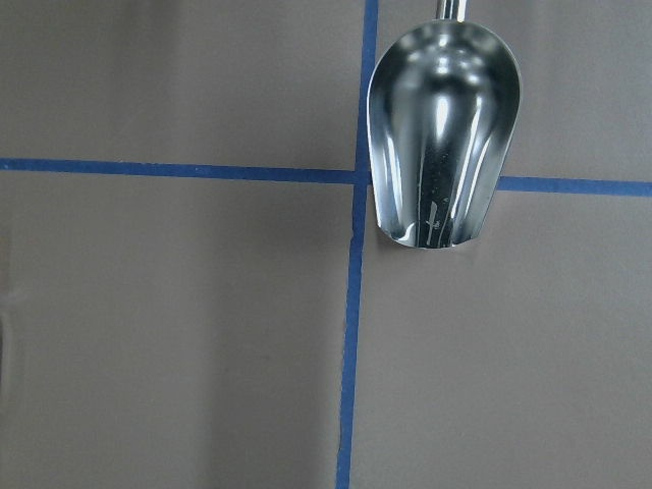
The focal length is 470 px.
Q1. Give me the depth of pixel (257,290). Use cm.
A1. 35.9 cm

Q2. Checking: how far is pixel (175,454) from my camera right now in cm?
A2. 36.6 cm

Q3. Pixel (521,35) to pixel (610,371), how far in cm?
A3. 24.7 cm

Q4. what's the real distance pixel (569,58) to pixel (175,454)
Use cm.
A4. 41.5 cm

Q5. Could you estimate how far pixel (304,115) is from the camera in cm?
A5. 35.6 cm

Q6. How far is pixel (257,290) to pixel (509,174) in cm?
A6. 20.4 cm

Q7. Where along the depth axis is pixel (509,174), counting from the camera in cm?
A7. 33.9 cm

